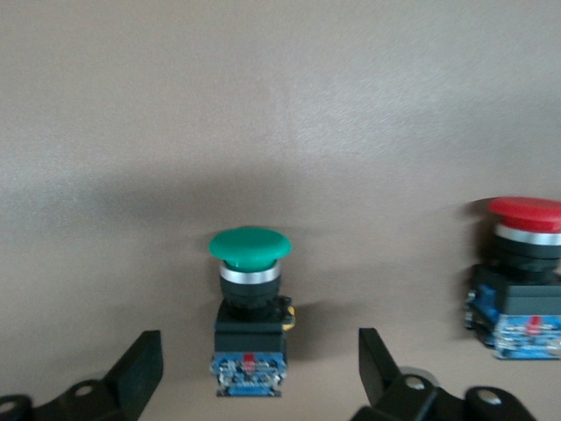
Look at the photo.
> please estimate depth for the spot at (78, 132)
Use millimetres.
167 mm
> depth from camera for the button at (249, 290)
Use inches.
6.2 in
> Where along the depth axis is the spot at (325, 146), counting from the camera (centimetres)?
17.2 cm
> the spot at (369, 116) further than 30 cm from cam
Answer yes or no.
no
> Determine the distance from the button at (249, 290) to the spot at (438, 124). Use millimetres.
126 mm
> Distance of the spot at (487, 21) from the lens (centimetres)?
16.5 cm
